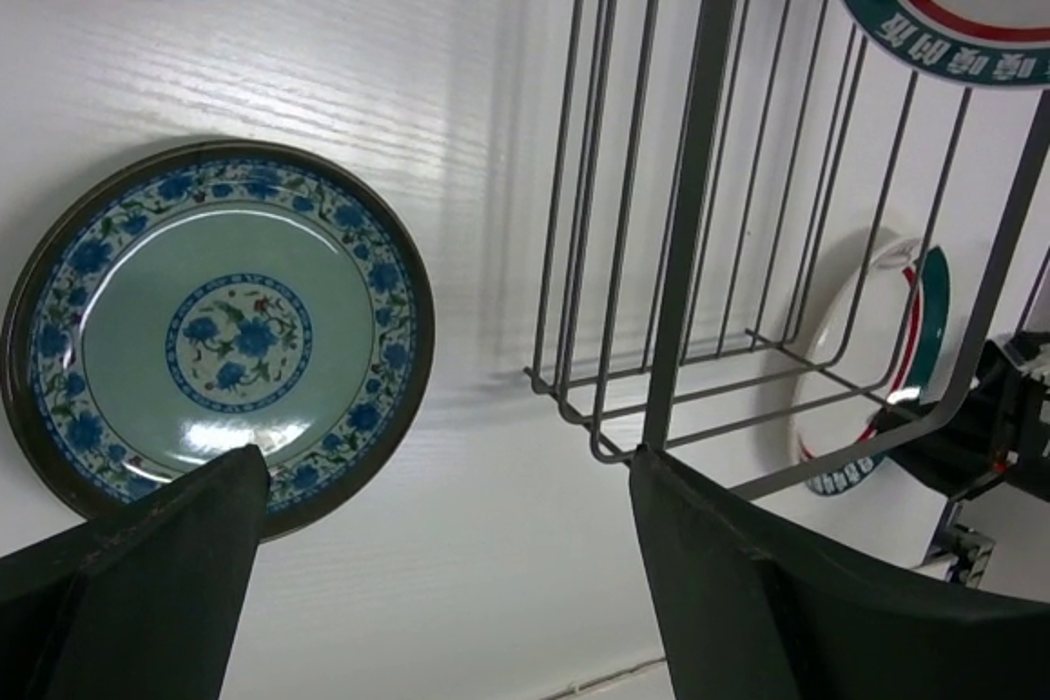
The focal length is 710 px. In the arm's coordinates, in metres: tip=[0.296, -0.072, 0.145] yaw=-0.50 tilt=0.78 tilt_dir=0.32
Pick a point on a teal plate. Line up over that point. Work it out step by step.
Teal plate: at (229, 298)
Where the gripper would land: (241, 321)
Error right in the image ≈ -0.003 m
Error up in the image ≈ 0.010 m
Image right, in the arm's axes = (cos(yaw), sin(yaw)) = (cos(-0.50), sin(-0.50)) = (0.878, -0.479)
Image up, in the arm's axes = (-sin(yaw), cos(yaw)) = (0.479, 0.878)
Move = error right * image right + error up * image up = -0.003 * (0.878, -0.479) + 0.010 * (0.479, 0.878) = (0.002, 0.010) m
New position = tip + move = (0.296, -0.072) + (0.002, 0.010) = (0.298, -0.062) m
Distance to move = sqrt(0.002^2 + 0.010^2) = 0.010 m
Lined up before moving (within 0.02 m)? 0.010 < 0.02, so yes
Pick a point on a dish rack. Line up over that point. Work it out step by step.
Dish rack: at (782, 53)
Where the gripper would land: (241, 321)
Error right in the image ≈ 0.296 m
Error up in the image ≈ 0.103 m
Image right, in the arm's axes = (cos(yaw), sin(yaw)) = (cos(-0.50), sin(-0.50)) = (0.878, -0.479)
Image up, in the arm's axes = (-sin(yaw), cos(yaw)) = (0.479, 0.878)
Move = error right * image right + error up * image up = 0.296 * (0.878, -0.479) + 0.103 * (0.479, 0.878) = (0.309, -0.051) m
New position = tip + move = (0.296, -0.072) + (0.309, -0.051) = (0.605, -0.123) m
Distance to move = sqrt(0.309^2 + (-0.051)^2) = 0.313 m
Lined up before moving (within 0.02 m)? 0.313 >= 0.02, so no
